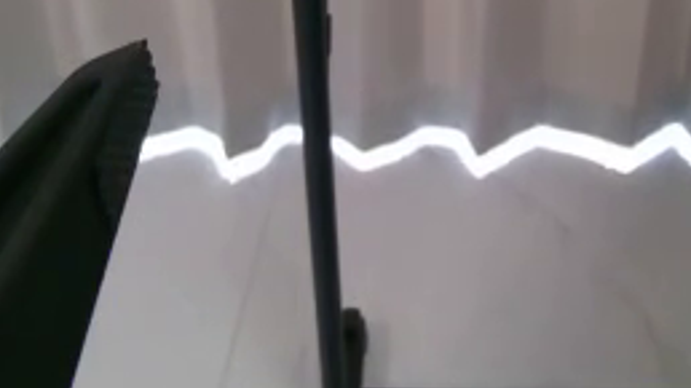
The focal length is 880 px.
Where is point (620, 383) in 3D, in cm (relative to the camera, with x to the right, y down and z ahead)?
(32.8, 22.5, 104.1)

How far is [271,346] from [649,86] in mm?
661

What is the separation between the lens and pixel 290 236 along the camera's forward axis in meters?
1.227

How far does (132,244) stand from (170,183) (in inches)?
4.78

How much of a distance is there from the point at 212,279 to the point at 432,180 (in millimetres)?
352

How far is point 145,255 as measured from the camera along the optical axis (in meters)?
1.214

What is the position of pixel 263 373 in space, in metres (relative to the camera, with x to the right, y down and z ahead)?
(-0.093, 0.210, 1.073)

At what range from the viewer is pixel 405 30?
1.240 metres

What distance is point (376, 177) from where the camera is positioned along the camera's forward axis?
1.314 m

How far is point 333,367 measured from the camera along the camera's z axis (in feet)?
2.990

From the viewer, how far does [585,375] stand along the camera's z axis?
105.4cm

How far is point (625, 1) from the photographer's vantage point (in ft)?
3.867

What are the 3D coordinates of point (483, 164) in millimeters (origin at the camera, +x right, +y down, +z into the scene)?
(212, -46, 1317)

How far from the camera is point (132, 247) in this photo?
1.222 m

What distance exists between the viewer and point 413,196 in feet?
4.206
